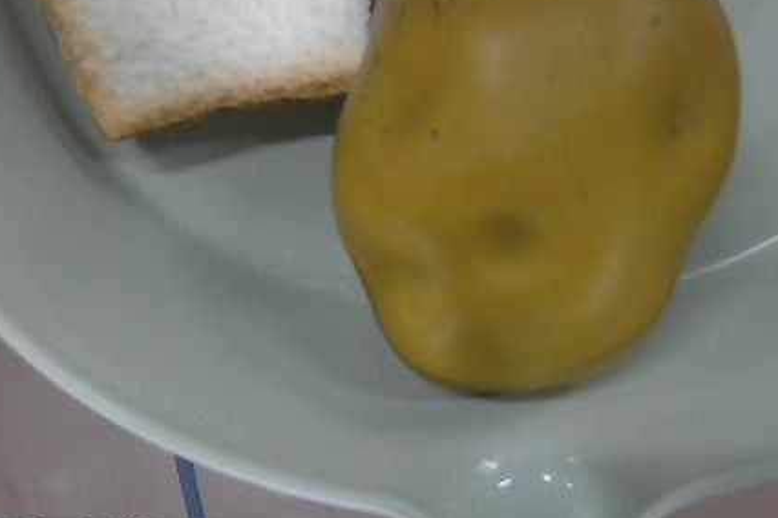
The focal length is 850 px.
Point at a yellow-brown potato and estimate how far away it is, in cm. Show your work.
Position in the image: (534, 150)
Edge pixels: (336, 138), (735, 138)
Span in the image = 735 - 336 = 399 px
Actual span ≈ 6.5 cm
Distance = focal length · actual span / span in the image = 850 · 6.5 / 399 = 13.8 cm
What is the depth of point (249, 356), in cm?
16.1
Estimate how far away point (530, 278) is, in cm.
13.5
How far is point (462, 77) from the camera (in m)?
0.125
